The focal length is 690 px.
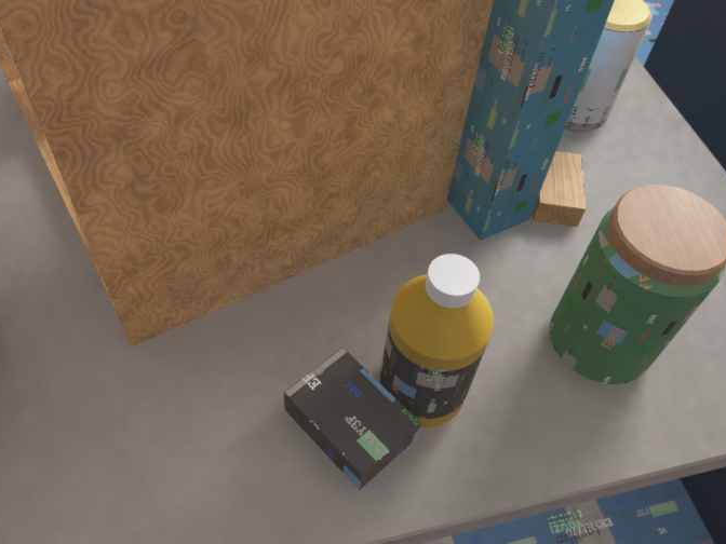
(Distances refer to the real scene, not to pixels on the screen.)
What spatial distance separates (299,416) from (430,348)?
0.116m

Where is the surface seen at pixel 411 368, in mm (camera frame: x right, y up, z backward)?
(30, -61, -434)

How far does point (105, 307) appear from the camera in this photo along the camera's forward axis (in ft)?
1.760

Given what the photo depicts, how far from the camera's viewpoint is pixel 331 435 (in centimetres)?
45.4

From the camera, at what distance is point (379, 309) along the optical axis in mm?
551

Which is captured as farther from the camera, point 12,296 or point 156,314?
point 12,296

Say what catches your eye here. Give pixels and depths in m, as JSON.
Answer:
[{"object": "bottle", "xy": [437, 339], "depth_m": 0.411}, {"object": "block", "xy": [562, 192], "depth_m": 0.609}, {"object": "box", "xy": [351, 417], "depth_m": 0.463}, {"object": "jar", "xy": [640, 282], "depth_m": 0.428}]

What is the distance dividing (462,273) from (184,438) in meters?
0.229

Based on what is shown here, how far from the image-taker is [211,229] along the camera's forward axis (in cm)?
46.8

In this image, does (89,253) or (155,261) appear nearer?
(155,261)

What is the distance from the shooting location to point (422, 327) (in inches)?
16.22

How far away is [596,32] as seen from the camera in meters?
0.462

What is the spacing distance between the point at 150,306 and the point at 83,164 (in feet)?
0.479

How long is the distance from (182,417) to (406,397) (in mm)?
160

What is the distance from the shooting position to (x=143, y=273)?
1.522ft

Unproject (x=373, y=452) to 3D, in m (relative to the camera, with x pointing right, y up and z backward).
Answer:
(0.007, -0.118, -0.449)

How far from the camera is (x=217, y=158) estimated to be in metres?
0.424

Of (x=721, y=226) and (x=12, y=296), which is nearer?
(x=721, y=226)
